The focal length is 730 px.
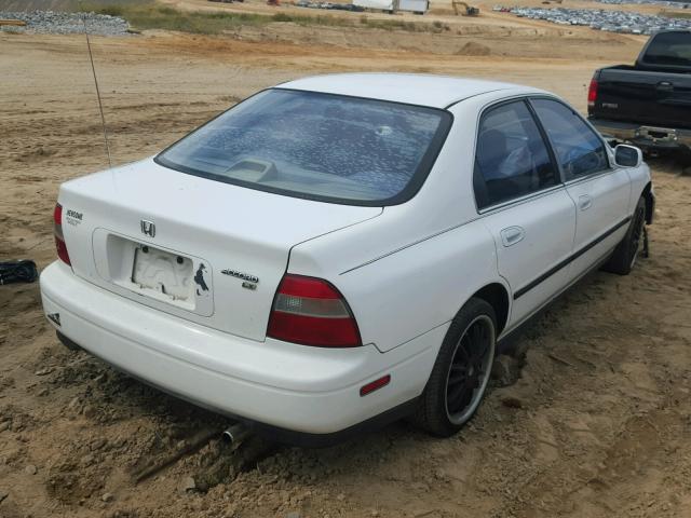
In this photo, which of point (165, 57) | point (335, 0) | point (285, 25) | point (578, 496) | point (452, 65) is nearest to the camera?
point (578, 496)

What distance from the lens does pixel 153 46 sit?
76.1ft

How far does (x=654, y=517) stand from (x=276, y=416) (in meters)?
1.67

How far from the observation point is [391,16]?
5350cm

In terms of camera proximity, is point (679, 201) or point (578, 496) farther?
point (679, 201)

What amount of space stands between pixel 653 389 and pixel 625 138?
5.71 metres

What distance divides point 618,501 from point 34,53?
20144 millimetres

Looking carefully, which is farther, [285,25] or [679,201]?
[285,25]

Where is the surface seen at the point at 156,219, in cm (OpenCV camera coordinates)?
(-75, -16, 292)

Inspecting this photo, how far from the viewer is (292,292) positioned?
8.64 feet

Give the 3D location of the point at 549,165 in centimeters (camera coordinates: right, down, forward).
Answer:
(115, -53, 415)

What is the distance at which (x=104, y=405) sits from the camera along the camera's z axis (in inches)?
139

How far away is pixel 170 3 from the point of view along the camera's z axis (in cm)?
4594

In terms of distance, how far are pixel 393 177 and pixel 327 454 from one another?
4.16ft

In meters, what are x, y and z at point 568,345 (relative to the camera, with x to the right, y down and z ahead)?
(1.40, 0.54, 4.59)

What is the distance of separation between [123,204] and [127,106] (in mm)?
10492

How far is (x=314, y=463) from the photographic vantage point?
10.5ft

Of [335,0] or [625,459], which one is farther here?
[335,0]

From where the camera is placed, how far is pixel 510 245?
3.53m

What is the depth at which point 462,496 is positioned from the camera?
3.09 metres

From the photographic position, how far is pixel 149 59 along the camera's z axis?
2023 centimetres

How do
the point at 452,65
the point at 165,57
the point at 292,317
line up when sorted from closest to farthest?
the point at 292,317, the point at 165,57, the point at 452,65

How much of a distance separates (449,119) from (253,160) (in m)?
0.96
